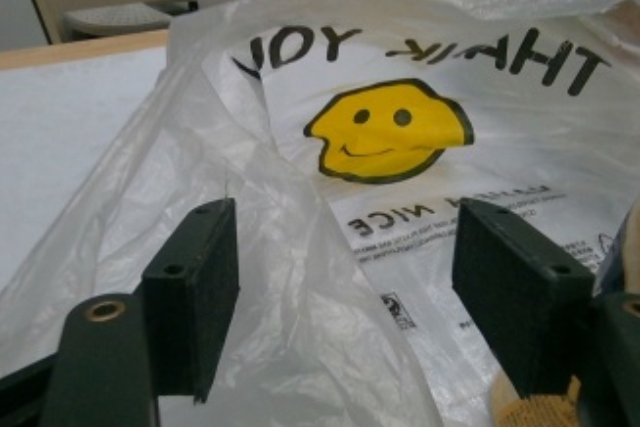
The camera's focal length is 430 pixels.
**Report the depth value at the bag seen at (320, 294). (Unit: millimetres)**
Its depth is about 203 millimetres.

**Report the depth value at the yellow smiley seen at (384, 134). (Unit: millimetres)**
Its depth is about 275 millimetres.

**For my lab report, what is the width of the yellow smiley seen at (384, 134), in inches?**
My estimate is 2.5 inches.

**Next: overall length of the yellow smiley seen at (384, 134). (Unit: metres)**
around 0.094 metres

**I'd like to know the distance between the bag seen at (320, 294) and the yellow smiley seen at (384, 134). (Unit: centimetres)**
Just about 12.3 centimetres.

